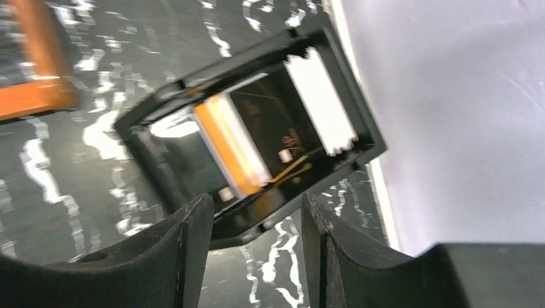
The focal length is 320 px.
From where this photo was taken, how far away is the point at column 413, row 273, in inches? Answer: about 1.6 inches
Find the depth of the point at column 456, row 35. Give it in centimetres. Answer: about 25.2 centimetres
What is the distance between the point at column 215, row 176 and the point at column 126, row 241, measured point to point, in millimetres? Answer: about 181 millimetres
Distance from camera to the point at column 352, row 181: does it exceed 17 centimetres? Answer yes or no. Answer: yes
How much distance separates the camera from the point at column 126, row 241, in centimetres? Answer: about 9.0 centimetres
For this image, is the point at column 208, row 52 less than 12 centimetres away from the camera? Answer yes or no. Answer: no
